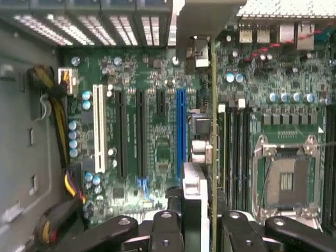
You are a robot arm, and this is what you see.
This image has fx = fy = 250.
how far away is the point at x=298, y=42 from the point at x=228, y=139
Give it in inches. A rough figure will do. 5 in
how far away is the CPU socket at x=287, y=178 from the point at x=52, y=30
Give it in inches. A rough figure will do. 10 in
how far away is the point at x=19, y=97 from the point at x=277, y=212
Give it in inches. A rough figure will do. 11 in
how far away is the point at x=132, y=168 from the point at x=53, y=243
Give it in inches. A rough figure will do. 4 in
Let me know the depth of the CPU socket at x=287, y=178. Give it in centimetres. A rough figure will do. 27 cm
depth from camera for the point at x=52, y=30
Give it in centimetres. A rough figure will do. 19 cm
